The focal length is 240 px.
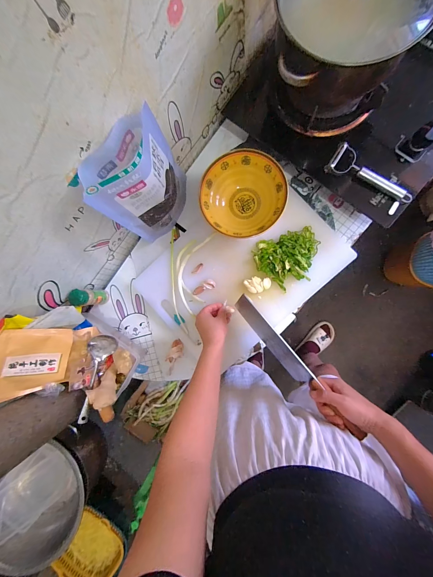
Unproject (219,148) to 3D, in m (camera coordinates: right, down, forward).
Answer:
(0.009, -0.356, 0.602)

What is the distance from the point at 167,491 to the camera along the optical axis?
0.27 meters

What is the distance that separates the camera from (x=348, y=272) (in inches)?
49.15

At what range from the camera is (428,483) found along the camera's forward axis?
317 mm

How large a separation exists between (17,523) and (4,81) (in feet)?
3.44

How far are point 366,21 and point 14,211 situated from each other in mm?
652

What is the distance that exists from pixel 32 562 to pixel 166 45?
4.160 ft

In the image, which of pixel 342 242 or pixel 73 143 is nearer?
pixel 73 143

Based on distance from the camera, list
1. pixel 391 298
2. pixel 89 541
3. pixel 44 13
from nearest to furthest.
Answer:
pixel 44 13
pixel 89 541
pixel 391 298

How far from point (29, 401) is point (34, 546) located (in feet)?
1.92

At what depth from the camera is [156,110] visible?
1.346ft

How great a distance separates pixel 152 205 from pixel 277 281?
32.3cm

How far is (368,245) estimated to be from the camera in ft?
3.89

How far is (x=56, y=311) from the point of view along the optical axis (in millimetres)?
468

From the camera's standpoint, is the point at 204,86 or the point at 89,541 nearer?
the point at 204,86

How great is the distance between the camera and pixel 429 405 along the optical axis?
1.13 meters

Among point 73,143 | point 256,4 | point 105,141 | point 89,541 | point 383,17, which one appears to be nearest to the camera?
point 73,143

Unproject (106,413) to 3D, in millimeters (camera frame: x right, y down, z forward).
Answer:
(-247, 279, 530)

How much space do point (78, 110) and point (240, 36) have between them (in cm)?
39.1

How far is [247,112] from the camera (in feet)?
2.10

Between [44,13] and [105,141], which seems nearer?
[44,13]

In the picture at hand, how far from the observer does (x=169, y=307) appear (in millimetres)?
610

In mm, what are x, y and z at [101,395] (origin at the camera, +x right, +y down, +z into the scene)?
(-255, 238, 525)
